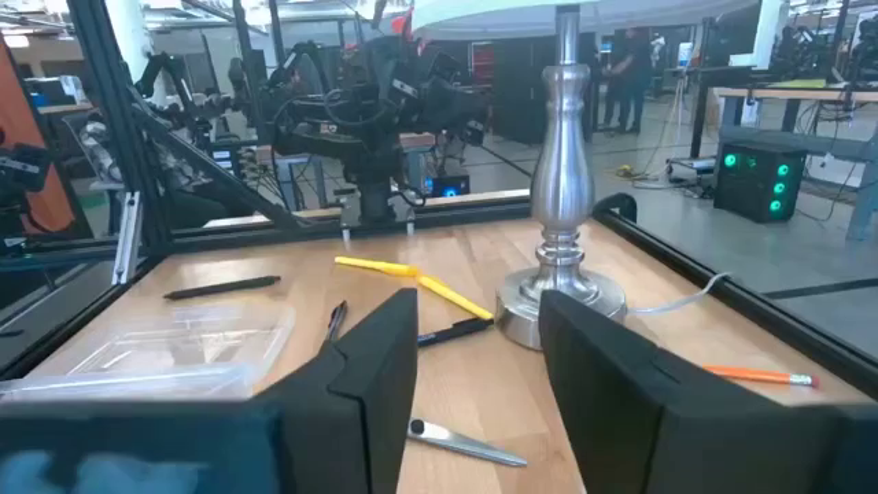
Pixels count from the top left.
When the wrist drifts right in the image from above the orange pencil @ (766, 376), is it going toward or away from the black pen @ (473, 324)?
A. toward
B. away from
B.
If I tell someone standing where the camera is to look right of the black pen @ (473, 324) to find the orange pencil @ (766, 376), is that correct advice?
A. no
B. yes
B.
